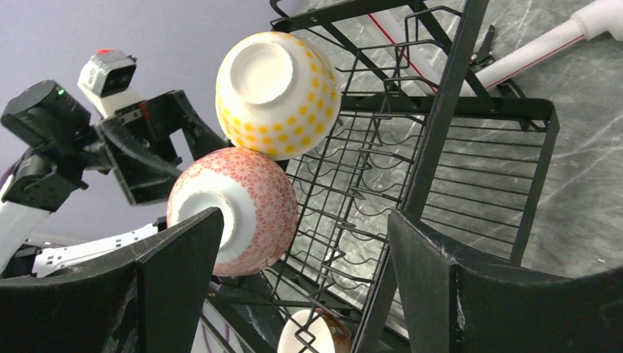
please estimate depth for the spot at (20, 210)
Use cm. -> Close to 41.6cm.
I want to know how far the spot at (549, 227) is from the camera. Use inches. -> 12.8in, roughly.
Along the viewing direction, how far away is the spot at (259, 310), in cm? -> Depth: 56.5cm.
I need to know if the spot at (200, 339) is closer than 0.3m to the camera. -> No.
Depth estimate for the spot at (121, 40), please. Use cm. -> I'd say 66.1cm.
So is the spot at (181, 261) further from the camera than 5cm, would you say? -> Yes.
